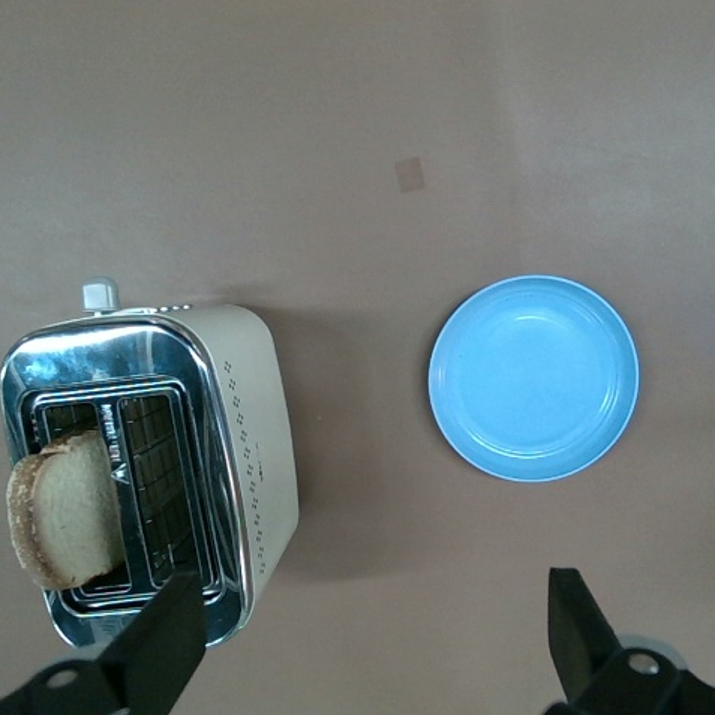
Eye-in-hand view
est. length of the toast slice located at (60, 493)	0.10 meters
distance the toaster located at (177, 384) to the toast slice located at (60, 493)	0.10 meters
